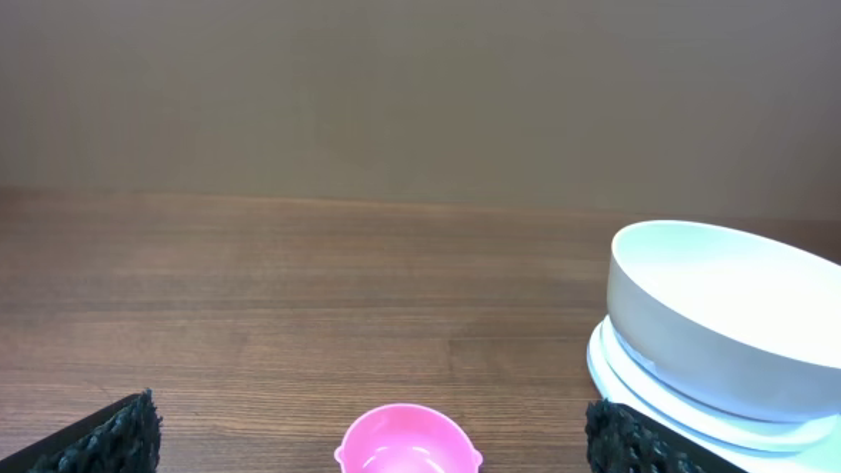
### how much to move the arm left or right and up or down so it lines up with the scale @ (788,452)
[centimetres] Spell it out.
Right: twenty-four centimetres, then down: fifteen centimetres

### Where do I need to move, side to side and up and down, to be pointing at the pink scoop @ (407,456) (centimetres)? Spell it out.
Right: one centimetre, then down: sixteen centimetres

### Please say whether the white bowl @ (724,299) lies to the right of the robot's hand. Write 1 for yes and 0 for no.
1

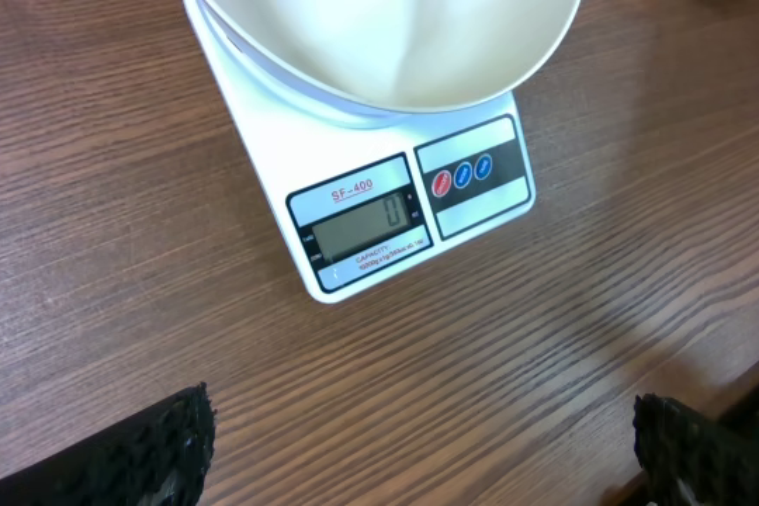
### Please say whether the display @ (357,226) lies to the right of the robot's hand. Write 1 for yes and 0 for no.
0

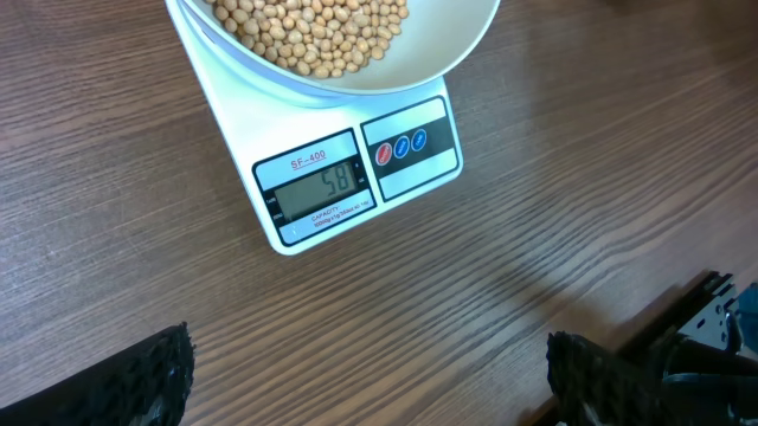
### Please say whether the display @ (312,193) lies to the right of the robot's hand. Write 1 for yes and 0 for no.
0

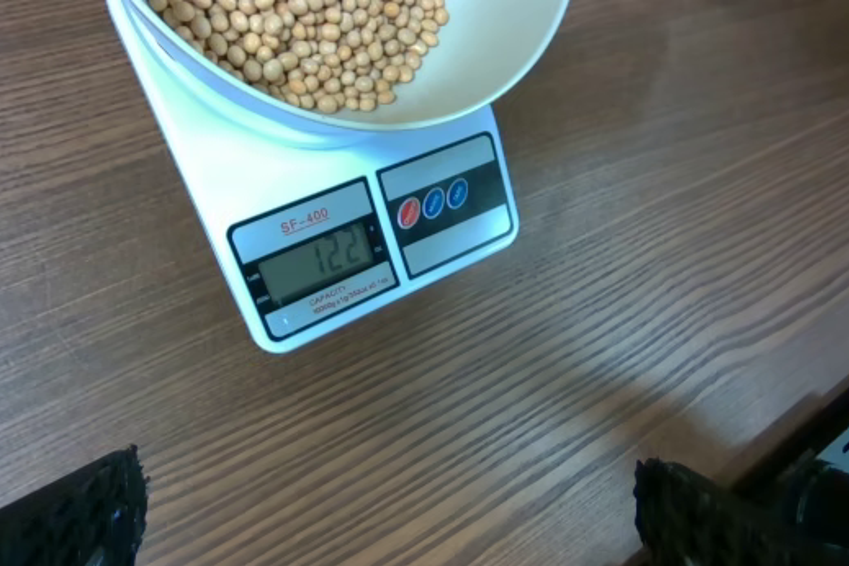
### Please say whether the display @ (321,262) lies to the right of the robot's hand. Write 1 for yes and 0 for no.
0

